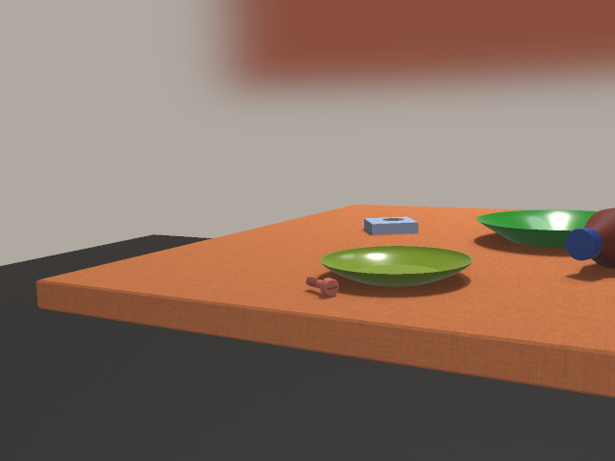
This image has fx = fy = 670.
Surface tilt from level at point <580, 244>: 90 degrees
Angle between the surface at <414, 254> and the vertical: 58 degrees
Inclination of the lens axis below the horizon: 8 degrees
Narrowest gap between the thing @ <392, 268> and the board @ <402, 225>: 8in
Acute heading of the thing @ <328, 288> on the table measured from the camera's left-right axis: 57 degrees
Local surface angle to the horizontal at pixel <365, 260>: 26 degrees
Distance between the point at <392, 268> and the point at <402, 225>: 10in
